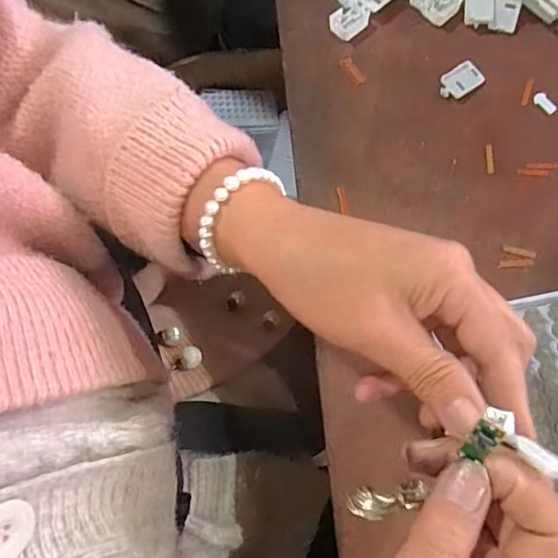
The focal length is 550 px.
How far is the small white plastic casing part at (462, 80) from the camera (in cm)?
39.6
